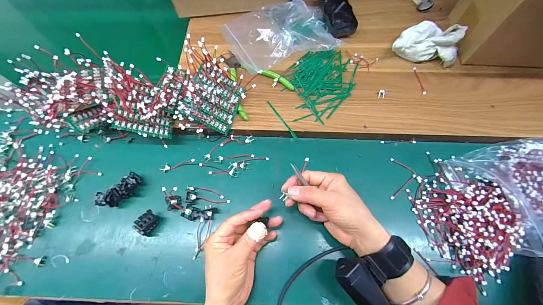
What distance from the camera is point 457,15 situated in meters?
0.45

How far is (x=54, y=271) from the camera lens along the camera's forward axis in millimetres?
353

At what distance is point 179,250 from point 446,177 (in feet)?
1.40

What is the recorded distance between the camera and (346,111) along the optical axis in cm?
40.8

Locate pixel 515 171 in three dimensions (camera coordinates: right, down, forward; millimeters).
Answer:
(371, 29, 366)

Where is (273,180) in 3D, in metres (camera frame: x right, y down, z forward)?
(0.004, 0.046, 0.396)

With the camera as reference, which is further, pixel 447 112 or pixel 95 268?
pixel 447 112

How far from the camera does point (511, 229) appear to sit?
1.070 ft

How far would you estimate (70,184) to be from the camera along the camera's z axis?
1.298 ft

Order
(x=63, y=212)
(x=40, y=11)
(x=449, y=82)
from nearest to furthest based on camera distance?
1. (x=63, y=212)
2. (x=449, y=82)
3. (x=40, y=11)

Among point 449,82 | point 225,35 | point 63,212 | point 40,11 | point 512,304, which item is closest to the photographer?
point 512,304

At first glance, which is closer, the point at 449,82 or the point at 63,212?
the point at 63,212

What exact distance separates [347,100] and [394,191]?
167 mm

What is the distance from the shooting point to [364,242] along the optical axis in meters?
0.29

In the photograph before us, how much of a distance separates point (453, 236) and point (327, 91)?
0.951ft

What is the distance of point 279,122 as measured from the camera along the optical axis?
1.324ft

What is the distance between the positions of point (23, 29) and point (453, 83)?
4.343ft

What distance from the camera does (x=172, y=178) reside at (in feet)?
1.31

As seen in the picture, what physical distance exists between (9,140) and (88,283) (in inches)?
11.99

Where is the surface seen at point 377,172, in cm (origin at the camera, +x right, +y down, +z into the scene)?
(17.3, 3.3, 39.4)

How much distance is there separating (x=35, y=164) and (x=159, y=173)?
213 mm

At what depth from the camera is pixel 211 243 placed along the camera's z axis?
0.30 meters

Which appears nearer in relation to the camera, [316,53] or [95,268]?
[95,268]
